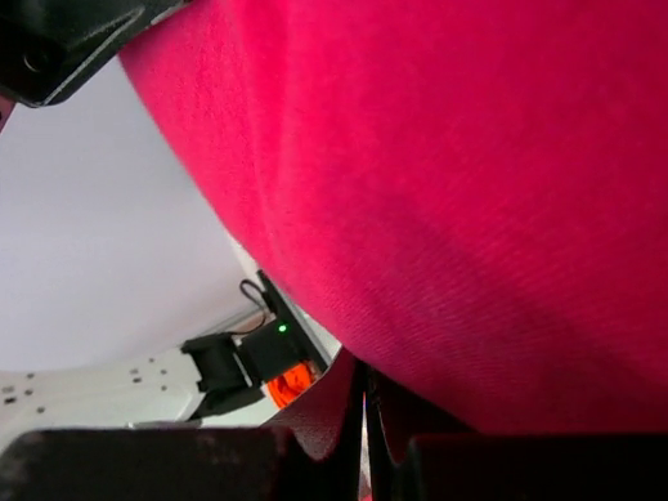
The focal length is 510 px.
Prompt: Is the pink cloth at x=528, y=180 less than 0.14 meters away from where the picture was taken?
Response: Yes.

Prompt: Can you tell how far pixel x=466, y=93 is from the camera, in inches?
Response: The depth is 2.7 inches.

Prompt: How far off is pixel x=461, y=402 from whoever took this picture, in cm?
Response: Roughly 9.0 centimeters from the viewpoint.

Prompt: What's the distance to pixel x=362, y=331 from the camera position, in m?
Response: It's 0.101 meters away.

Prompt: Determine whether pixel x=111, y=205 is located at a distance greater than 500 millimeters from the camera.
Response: Yes.

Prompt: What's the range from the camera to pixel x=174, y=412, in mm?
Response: The depth is 537 millimeters.

